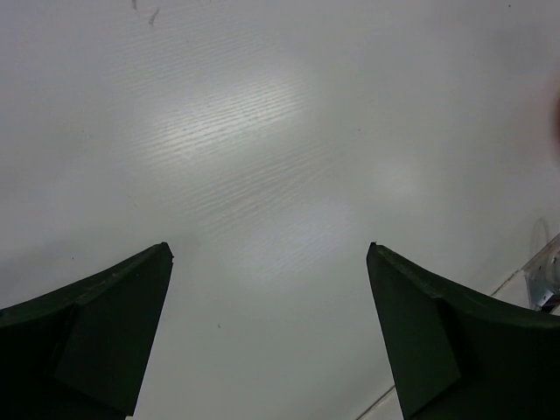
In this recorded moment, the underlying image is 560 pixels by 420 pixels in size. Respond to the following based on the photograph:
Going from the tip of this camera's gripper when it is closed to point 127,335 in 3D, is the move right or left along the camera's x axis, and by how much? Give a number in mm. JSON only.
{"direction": "left", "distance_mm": 43}

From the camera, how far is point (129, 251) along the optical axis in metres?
0.268

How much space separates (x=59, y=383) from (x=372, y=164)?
1.142ft

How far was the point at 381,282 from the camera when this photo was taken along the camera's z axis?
13.2 cm

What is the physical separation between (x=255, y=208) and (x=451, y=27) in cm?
33.8

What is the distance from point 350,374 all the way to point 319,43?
35.9 centimetres

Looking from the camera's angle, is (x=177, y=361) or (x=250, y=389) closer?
(x=177, y=361)

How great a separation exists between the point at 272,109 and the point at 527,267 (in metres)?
0.513

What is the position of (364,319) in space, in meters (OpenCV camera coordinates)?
(0.094, 0.126, 0.395)

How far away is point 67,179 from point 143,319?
0.172m

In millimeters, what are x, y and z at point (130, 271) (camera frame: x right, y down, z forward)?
(-50, 20, 111)

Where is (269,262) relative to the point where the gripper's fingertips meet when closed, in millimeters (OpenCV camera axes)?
(-7, 31, 179)

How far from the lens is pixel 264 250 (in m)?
0.324

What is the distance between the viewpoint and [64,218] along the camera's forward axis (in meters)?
0.244

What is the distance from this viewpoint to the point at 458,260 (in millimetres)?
470

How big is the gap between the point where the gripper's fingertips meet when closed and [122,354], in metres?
0.067

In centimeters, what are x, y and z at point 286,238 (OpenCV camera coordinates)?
(0.3, 2.7, 33.5)

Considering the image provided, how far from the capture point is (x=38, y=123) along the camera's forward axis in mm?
232

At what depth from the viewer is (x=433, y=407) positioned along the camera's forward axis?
3.44 inches

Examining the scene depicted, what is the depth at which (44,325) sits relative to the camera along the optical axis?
0.071 meters

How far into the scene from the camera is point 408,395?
10.4 centimetres

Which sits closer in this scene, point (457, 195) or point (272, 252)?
point (272, 252)

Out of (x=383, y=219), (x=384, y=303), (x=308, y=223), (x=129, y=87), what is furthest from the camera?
(x=383, y=219)

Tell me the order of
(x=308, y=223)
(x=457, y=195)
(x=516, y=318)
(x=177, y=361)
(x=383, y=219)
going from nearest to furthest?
1. (x=516, y=318)
2. (x=177, y=361)
3. (x=308, y=223)
4. (x=383, y=219)
5. (x=457, y=195)

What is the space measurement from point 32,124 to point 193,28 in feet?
0.456

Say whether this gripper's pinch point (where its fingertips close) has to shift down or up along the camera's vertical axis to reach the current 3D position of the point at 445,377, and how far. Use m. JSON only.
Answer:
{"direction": "down", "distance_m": 0.021}
